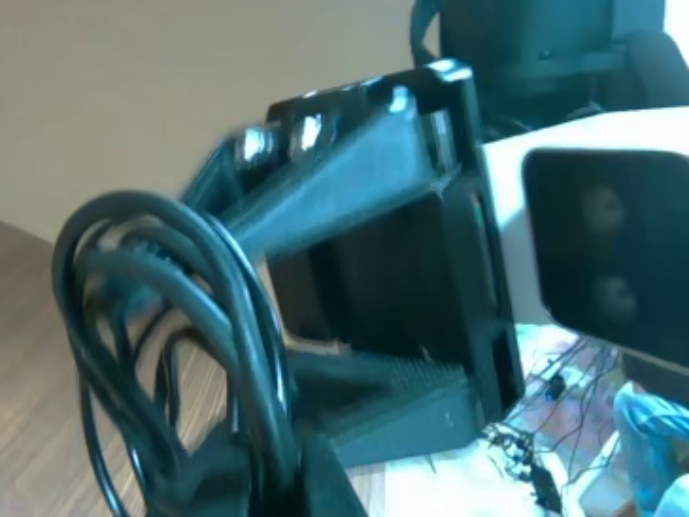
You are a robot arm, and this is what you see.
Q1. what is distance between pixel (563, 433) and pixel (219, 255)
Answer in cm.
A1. Roughly 262.6 cm

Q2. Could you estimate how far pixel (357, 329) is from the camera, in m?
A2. Roughly 0.185 m

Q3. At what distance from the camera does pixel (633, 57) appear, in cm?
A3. Roughly 20.9 cm

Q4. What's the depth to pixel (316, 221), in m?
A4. Roughly 0.128 m

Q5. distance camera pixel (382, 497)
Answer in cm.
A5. Roughly 73.7 cm

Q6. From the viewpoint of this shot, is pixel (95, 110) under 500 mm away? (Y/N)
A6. N

